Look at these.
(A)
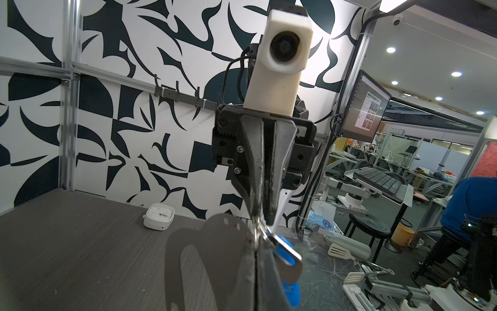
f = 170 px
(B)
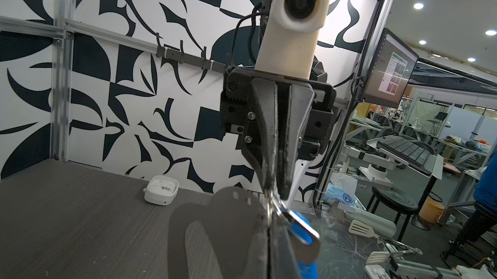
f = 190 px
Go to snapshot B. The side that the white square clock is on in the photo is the left.
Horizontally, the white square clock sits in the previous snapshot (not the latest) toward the left.
